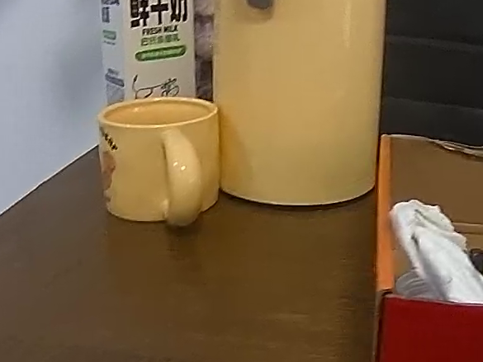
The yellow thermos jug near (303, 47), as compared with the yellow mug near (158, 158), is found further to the right in the image.
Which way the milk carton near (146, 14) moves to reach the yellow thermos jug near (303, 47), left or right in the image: right.
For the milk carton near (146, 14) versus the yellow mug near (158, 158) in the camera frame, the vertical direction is up.
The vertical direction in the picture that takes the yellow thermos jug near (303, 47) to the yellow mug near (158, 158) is down.
